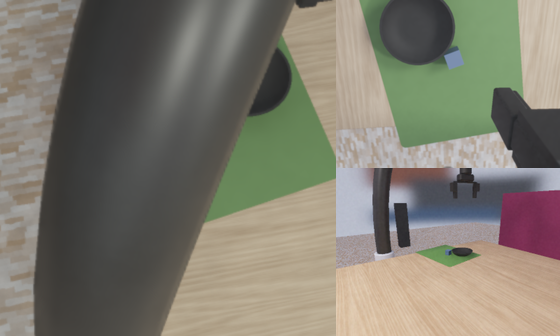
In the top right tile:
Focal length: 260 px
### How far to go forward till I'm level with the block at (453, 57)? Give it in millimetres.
Around 239 mm forward.

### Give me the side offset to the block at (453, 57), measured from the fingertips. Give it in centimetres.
Roughly 6.0 cm to the right.

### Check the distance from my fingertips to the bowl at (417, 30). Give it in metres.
It measures 0.260 m.

